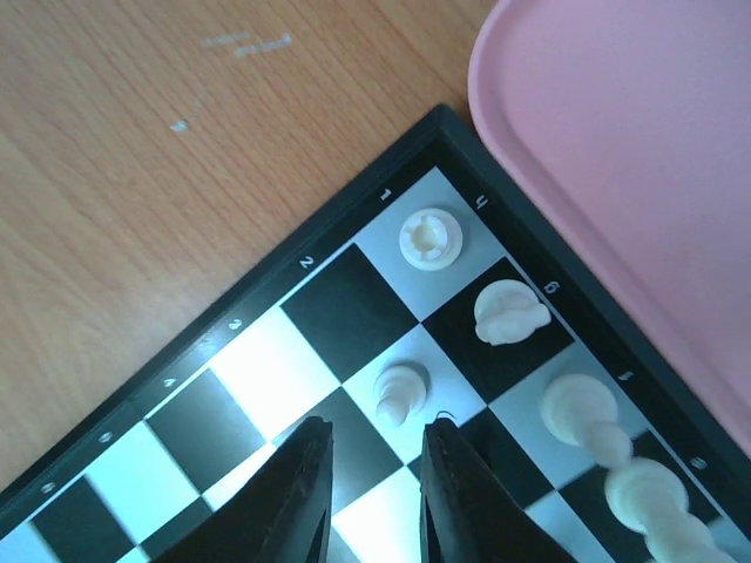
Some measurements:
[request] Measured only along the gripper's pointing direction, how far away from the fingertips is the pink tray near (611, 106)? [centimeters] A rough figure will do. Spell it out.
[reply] Eight centimetres
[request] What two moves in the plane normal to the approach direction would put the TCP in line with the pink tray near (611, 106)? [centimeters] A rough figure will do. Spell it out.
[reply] Right seven centimetres / up six centimetres
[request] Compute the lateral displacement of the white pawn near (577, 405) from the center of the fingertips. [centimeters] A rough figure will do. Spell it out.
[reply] Right five centimetres
